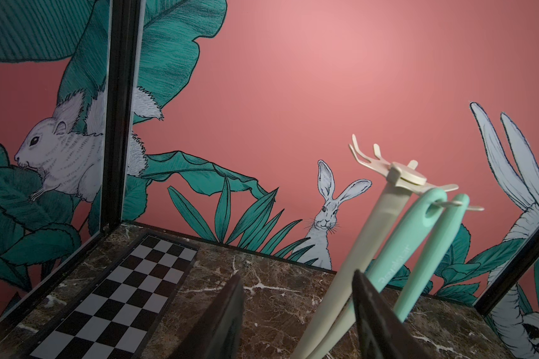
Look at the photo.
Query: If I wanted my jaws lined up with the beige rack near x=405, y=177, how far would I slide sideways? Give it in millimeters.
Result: Right by 78mm
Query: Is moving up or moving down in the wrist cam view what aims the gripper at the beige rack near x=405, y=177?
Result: Up
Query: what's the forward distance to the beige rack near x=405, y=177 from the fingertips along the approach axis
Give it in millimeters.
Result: 68mm
